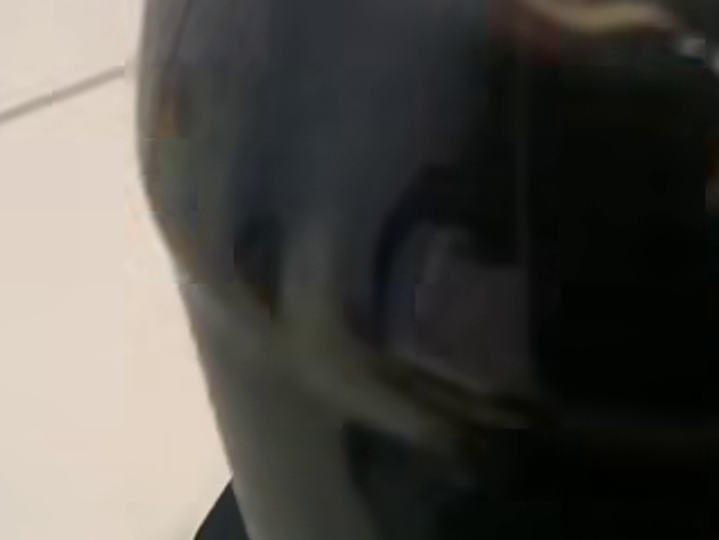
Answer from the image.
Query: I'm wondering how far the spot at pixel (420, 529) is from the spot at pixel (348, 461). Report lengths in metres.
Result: 0.024 metres
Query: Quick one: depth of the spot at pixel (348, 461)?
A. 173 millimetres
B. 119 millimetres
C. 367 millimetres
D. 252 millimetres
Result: B
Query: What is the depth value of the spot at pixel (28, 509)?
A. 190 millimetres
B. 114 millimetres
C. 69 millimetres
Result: A
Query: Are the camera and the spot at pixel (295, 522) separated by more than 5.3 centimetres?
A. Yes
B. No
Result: A
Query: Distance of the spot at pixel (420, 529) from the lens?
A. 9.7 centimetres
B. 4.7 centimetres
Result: A
